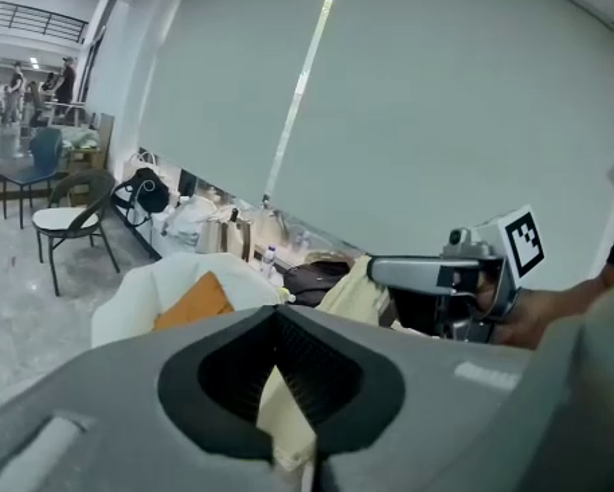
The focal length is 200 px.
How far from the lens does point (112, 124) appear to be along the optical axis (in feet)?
4.367

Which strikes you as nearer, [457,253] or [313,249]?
[457,253]

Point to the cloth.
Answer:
(285,414)

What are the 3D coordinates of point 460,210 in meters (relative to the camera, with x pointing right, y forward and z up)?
(0.650, 0.768, 0.124)

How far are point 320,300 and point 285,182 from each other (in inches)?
24.13

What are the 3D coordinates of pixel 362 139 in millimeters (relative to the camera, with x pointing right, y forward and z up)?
(261, 830, 470)

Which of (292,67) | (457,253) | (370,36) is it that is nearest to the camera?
(457,253)

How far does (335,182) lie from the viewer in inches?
36.43

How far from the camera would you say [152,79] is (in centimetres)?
121.3

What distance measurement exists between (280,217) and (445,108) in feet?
4.072

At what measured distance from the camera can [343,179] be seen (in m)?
0.909

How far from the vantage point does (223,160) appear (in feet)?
3.669

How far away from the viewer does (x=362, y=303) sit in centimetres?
20.2

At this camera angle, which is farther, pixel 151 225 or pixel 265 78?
pixel 151 225

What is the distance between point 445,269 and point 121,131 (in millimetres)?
2494

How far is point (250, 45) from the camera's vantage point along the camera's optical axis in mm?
843

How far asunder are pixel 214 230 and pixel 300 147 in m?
0.628

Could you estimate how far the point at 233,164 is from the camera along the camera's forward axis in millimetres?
1101
